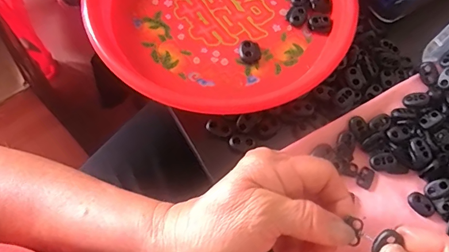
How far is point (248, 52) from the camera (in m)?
0.349
